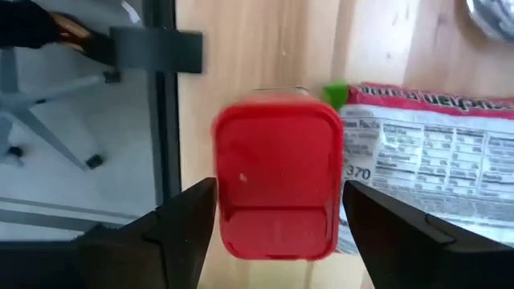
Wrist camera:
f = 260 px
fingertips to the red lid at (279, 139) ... 0.028 m
